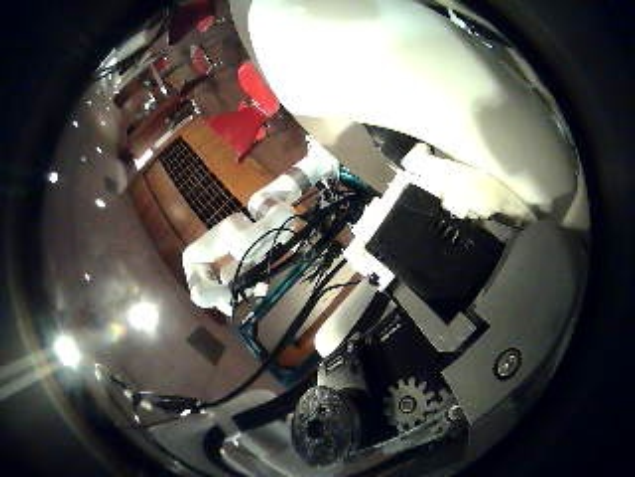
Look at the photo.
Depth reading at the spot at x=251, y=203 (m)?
0.4m
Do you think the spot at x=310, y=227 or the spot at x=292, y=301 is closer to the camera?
the spot at x=310, y=227
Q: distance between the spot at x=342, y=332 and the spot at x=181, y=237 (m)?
3.6m
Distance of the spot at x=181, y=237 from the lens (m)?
2.5m
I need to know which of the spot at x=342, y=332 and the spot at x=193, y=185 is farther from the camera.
the spot at x=193, y=185
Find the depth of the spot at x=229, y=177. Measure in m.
2.8m
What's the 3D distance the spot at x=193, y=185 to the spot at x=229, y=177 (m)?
0.9m
